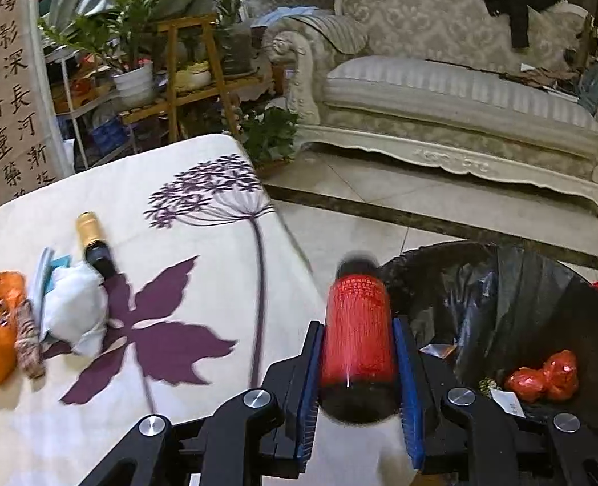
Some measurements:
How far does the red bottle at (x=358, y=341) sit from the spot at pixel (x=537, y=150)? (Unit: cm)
approx 151.5 cm
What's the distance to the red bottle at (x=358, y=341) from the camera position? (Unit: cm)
Close to 10.0 cm.
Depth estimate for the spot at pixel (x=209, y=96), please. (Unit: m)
I'd say 1.153 m.
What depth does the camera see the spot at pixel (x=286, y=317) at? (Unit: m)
Estimated at 0.191 m.
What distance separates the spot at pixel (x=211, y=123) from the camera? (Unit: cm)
The depth is 131.4 cm.
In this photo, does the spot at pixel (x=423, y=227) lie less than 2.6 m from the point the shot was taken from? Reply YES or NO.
YES
